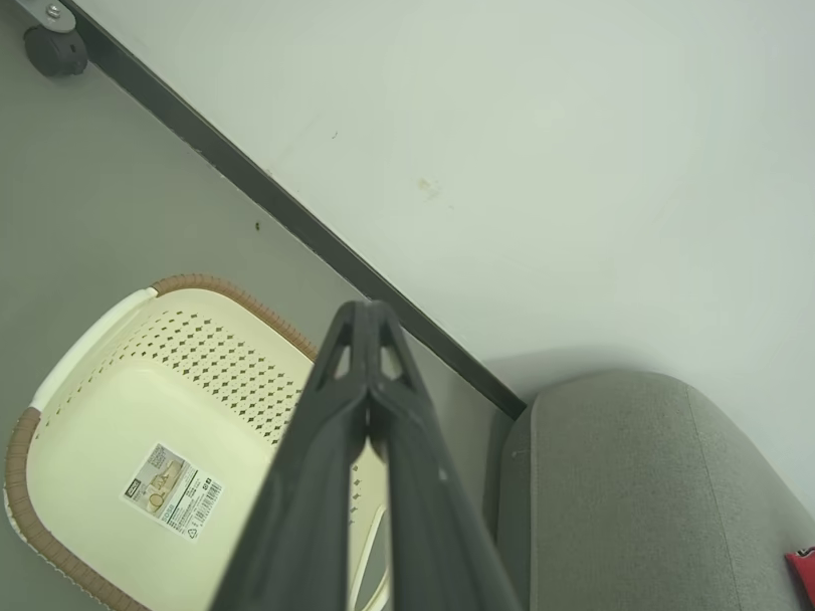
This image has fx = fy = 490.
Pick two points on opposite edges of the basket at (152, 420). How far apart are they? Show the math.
Physical size ≈ 23.5 cm
Endpoints: (82, 587), (213, 279)
Size in the image = √((213 - 82)² + (587 - 279)²) = 335 px
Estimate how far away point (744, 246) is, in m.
0.566
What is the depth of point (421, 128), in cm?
56.5
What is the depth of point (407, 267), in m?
0.716
